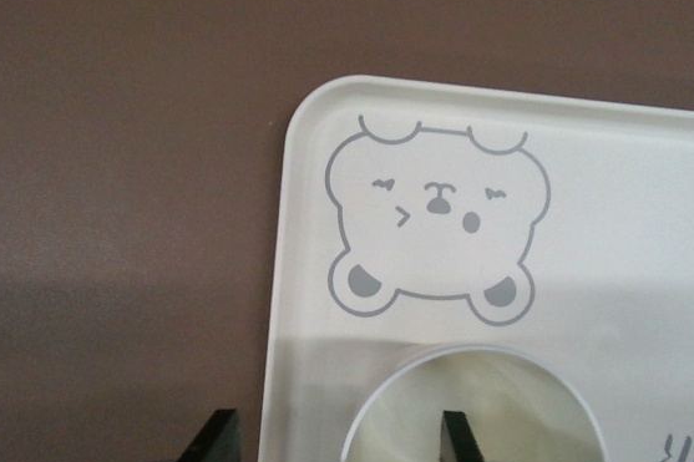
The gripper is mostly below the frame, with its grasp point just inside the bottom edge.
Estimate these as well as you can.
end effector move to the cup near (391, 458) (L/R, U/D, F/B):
0.8 inches to the right; 1.0 inches down; 1.6 inches forward.
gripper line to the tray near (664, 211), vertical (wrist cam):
3.2 inches up.
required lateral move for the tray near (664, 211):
Right.
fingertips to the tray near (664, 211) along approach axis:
2.9 inches.
